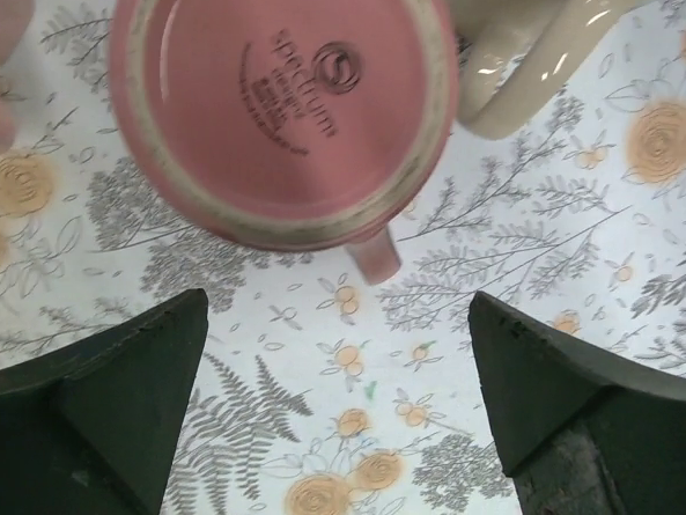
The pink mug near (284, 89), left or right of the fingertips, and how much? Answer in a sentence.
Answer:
The arm's lateral step to align the jaws with the pink mug near (284, 89) is 1.2 cm to the left.
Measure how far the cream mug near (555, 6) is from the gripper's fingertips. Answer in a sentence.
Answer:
From the fingertips, the distance to the cream mug near (555, 6) comes to 12.7 cm.
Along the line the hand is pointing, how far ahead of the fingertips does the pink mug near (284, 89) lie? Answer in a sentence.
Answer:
Measured along the approach axis, the fingertips are short of the pink mug near (284, 89) by 1.6 cm.
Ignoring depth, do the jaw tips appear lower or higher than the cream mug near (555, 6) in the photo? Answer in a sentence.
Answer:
In the photo, the jaw tips appear lower than the cream mug near (555, 6).
